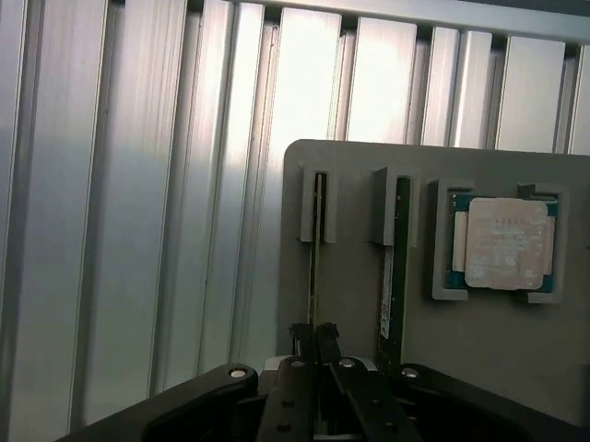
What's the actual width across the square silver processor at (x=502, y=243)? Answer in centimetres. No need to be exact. Approximately 4 centimetres
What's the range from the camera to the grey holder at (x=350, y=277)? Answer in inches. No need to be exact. Approximately 7 inches
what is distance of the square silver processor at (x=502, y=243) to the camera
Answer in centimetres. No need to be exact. Approximately 17 centimetres
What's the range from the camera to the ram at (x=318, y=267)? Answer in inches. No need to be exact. Approximately 7 inches
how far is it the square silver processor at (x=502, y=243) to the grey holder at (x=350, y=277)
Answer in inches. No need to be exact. Approximately 3 inches
